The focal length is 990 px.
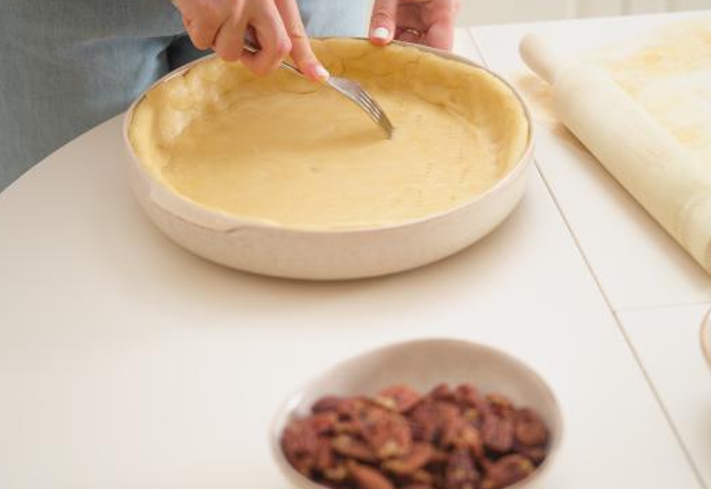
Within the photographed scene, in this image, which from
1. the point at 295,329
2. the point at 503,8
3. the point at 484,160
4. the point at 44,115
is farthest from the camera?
the point at 503,8

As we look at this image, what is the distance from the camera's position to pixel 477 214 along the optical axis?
88 cm

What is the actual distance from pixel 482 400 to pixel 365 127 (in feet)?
1.68

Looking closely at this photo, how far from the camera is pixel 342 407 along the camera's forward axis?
624 mm

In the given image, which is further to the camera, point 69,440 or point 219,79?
point 219,79

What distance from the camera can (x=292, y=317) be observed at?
2.78 feet

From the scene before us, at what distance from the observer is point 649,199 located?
935mm

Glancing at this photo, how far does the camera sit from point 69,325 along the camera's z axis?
0.84 m

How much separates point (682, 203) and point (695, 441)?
269 millimetres

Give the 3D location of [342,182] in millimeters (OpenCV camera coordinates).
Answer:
(-13, -61, 975)

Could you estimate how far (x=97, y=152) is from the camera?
1121 millimetres

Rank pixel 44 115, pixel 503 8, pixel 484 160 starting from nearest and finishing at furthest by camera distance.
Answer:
pixel 484 160 < pixel 44 115 < pixel 503 8

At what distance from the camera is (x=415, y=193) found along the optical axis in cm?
95

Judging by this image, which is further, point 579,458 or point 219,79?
point 219,79

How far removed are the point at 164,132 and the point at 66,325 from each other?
288 millimetres

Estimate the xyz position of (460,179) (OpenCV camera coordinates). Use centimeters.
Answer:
(10, -6, 97)

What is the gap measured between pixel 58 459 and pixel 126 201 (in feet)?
1.24

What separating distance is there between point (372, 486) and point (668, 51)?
88 cm

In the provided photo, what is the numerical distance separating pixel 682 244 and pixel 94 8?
73cm

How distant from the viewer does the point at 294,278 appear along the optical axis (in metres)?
0.89

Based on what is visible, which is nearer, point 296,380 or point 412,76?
point 296,380

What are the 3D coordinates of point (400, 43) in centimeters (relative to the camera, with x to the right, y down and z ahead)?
(5, -24, 118)

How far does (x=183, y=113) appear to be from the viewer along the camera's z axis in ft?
3.61
